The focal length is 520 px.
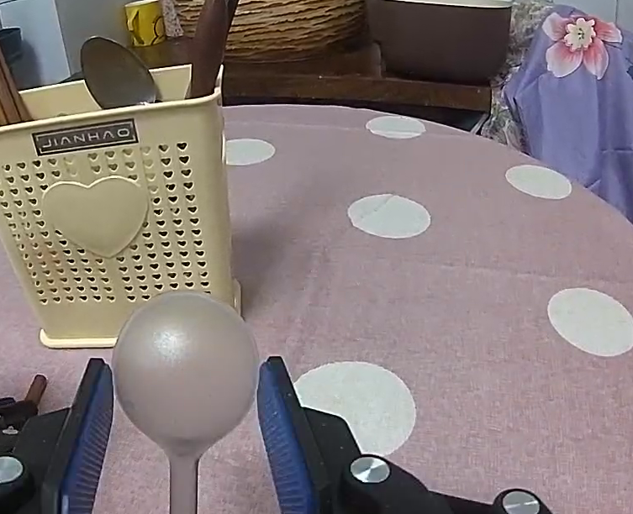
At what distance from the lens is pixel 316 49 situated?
84.0 centimetres

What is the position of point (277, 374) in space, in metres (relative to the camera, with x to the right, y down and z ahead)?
(-0.008, 0.026, 0.115)

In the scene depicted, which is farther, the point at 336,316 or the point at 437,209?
the point at 437,209

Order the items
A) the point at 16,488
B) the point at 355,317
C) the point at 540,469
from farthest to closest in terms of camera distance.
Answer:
the point at 355,317
the point at 540,469
the point at 16,488

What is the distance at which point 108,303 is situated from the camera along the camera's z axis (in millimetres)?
288

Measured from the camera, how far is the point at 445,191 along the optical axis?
0.465 metres

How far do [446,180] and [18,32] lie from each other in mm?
863

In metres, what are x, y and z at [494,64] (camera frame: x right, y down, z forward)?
(0.287, -0.285, 0.725)

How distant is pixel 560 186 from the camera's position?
0.477 m

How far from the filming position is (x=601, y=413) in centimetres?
26.0

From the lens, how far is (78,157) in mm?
228

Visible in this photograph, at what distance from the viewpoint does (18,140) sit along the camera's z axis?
0.713ft

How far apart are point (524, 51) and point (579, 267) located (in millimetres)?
508

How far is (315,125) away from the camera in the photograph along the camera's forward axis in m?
0.599

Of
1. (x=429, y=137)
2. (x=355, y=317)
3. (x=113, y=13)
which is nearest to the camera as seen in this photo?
(x=355, y=317)

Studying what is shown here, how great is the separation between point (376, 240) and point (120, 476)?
25.6 cm

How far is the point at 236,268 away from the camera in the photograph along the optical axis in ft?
1.227

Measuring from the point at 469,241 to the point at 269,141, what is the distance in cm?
26.6

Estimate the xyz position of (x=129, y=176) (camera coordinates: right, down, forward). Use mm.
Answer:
(-91, -40, 241)

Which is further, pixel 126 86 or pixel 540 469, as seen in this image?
pixel 126 86

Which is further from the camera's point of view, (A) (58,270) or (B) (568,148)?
(B) (568,148)

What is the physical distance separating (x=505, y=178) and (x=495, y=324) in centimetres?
21.5

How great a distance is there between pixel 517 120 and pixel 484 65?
95 millimetres
